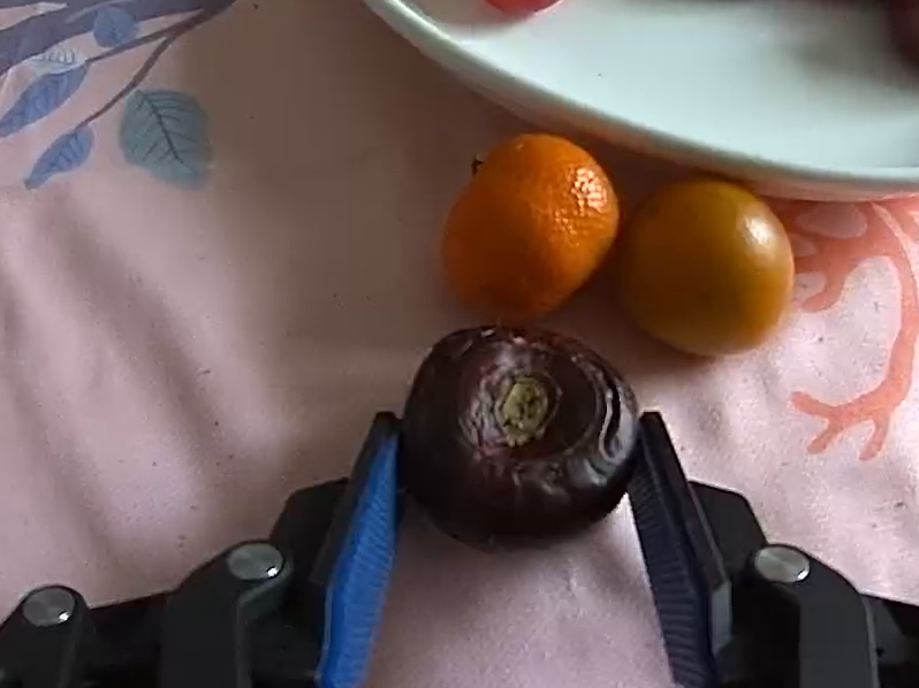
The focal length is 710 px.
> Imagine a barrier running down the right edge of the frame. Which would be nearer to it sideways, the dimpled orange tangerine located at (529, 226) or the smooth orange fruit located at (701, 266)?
the smooth orange fruit
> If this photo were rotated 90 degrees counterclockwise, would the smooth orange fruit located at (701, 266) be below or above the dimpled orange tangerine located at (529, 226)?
above
